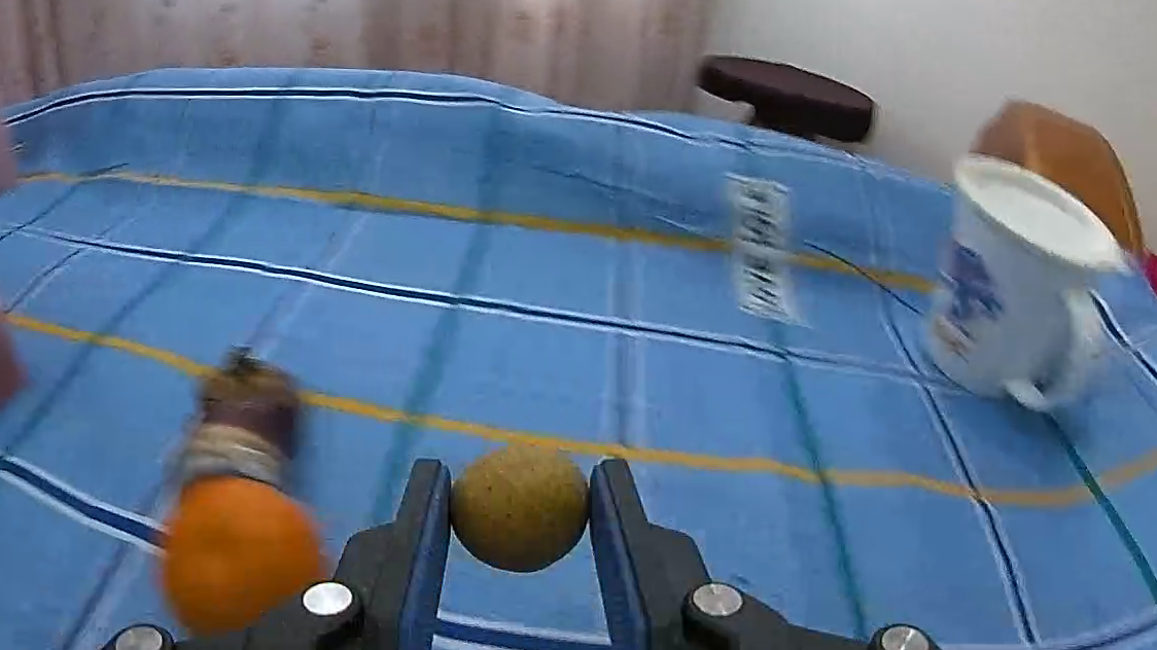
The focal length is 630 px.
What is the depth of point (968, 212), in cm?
23.5
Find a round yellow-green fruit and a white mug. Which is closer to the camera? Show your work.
Round yellow-green fruit: pixel (521, 500), depth: about 11.2 cm
White mug: pixel (1013, 324), depth: about 22.7 cm
Comparison: 11.2 < 22.7
Closer to the camera: round yellow-green fruit
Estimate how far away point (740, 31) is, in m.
2.189
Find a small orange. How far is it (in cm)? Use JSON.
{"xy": [241, 547], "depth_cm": 13.2}
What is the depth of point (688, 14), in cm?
209.7
